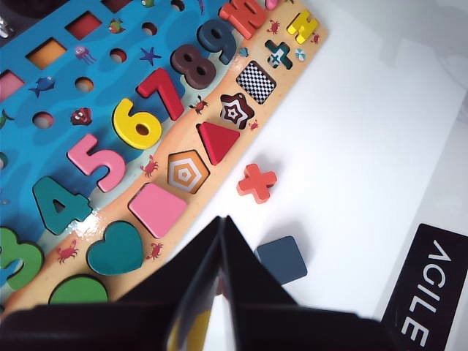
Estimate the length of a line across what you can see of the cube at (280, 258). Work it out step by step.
Physical size ≈ 3.5 cm
Opposite edges: (273, 241), (289, 281)
Size in pixels = sqrt((289 - 273)^2 + (281 - 241)^2) = 43 px
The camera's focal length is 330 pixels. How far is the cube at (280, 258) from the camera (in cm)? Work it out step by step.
Depth = focal length * physical size / size in pixels = 330 * 3.5 / 43 = 26.9 cm
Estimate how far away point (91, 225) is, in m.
0.249
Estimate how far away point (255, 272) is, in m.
0.080
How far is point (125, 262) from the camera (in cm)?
25.0
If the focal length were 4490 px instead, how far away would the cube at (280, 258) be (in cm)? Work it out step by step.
Depth = focal length * physical size / size in pixels = 4490 * 3.5 / 43 = 365.5 cm
